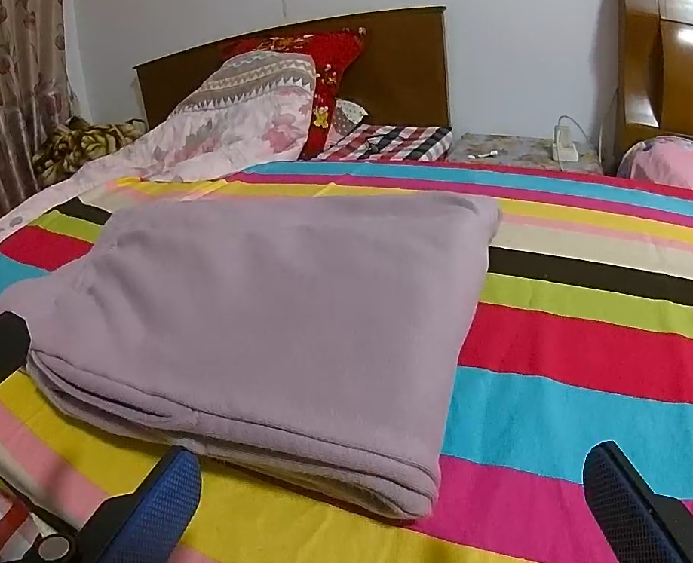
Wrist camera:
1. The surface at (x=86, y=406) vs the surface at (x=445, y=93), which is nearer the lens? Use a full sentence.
Between the surface at (x=86, y=406) and the surface at (x=445, y=93), the lens is nearest to the surface at (x=86, y=406).
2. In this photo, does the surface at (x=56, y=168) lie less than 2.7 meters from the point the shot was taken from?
yes
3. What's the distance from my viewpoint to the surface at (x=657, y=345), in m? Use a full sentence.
The camera sees the surface at (x=657, y=345) at a depth of 0.23 meters.
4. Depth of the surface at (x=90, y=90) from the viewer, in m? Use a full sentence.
Measured from the camera, the surface at (x=90, y=90) is 2.09 meters away.
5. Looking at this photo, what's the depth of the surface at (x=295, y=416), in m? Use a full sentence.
The surface at (x=295, y=416) appears at a camera distance of 0.17 meters.
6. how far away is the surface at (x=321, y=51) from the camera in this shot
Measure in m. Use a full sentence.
The camera's distance to the surface at (x=321, y=51) comes out to 1.41 meters.
